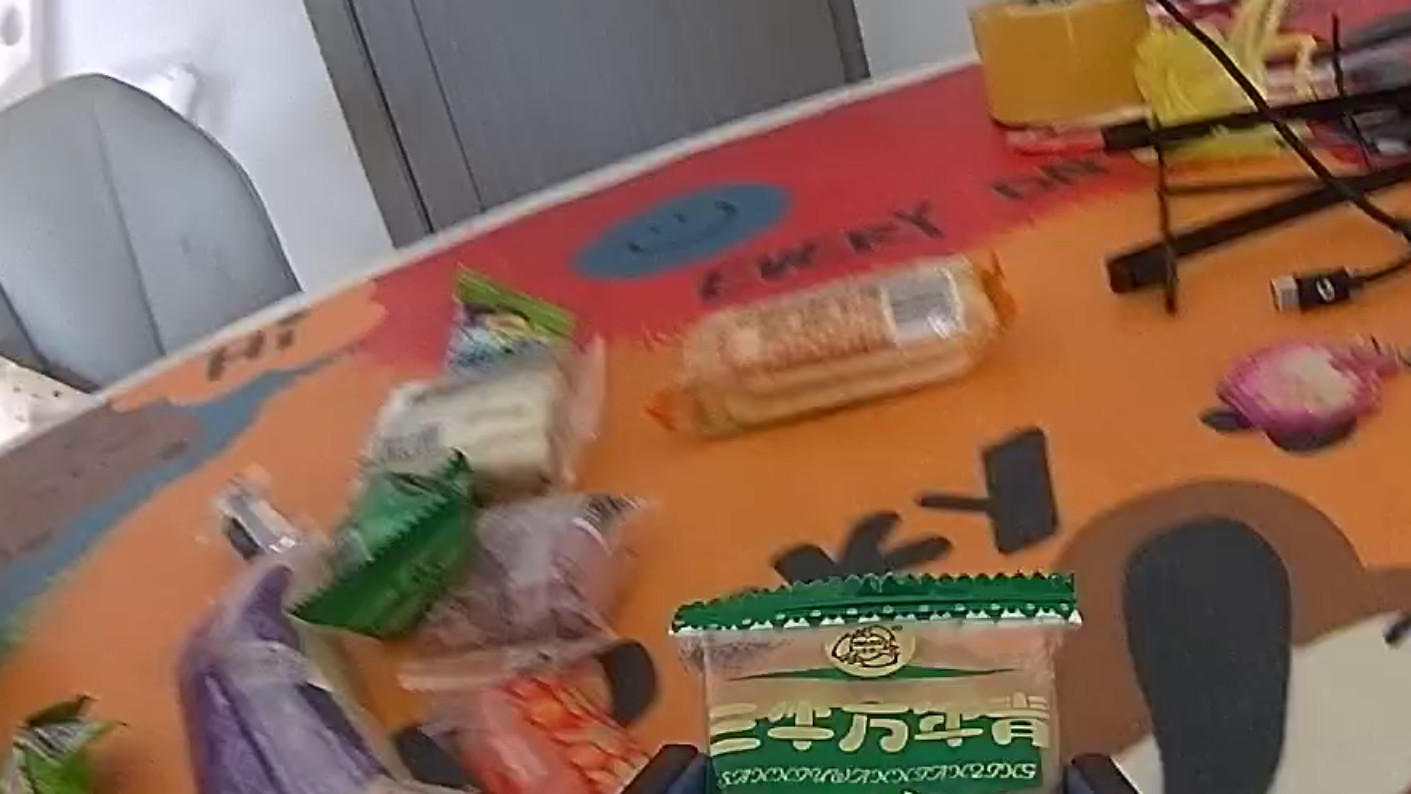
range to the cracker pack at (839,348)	32.5 cm
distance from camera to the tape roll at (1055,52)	48.3 cm
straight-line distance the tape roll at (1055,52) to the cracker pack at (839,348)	23.3 cm
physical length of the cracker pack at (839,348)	9.7 cm
